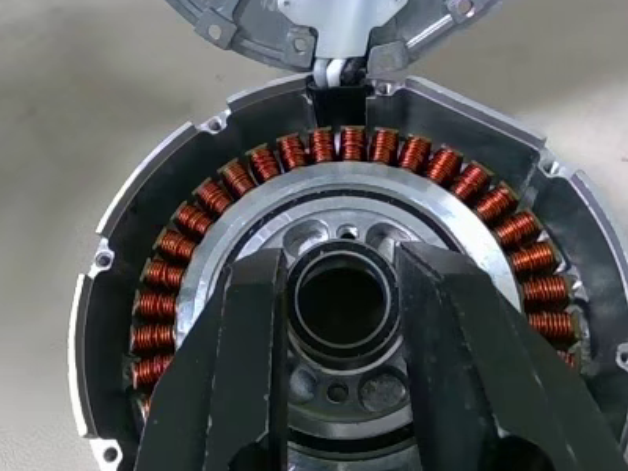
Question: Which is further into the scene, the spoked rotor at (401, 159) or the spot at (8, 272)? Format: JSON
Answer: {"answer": "spot at (8, 272)"}

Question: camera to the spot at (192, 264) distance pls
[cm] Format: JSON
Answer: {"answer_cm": 12.3}

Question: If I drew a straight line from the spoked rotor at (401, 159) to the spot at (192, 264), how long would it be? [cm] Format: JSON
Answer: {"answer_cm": 4.8}

